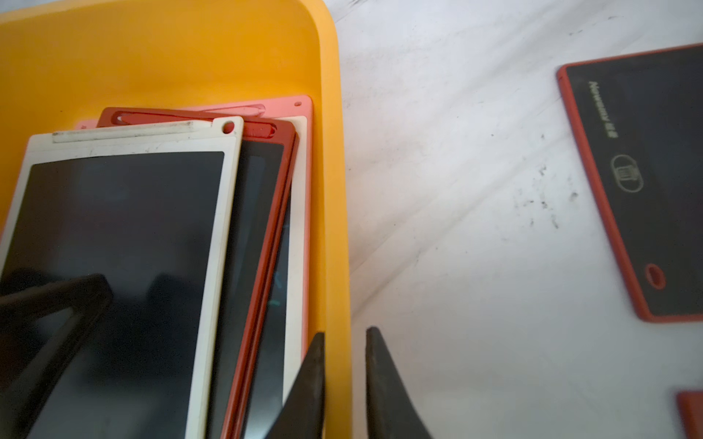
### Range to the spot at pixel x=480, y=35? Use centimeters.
~17.7 centimeters

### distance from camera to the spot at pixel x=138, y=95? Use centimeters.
~17.2 centimeters

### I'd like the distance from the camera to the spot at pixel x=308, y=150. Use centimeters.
~14.3 centimeters

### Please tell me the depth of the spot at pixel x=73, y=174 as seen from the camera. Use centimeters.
~14.7 centimeters

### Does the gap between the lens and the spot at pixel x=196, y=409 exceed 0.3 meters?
no

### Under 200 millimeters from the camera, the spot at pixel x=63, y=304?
yes

